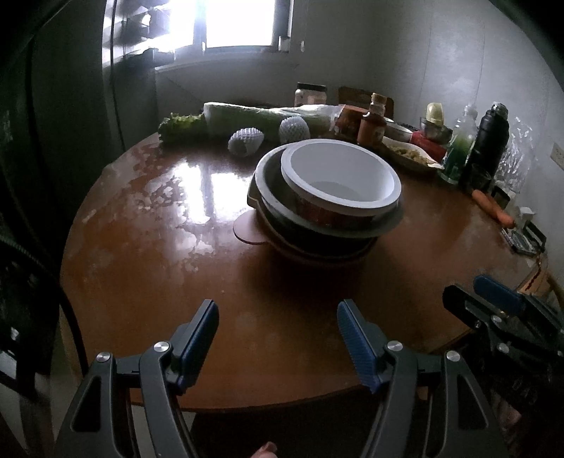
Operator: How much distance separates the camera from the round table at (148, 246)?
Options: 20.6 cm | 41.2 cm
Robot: 20.6 cm
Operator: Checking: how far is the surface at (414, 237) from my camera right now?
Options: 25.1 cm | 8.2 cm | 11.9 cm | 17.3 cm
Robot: 25.1 cm
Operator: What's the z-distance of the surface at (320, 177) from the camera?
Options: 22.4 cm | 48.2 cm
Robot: 22.4 cm
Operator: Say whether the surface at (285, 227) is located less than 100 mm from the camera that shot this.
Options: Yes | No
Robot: No
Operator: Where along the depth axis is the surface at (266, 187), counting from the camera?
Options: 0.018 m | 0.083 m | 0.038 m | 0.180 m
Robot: 0.180 m
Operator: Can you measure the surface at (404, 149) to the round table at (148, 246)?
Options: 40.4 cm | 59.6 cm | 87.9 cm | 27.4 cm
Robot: 59.6 cm
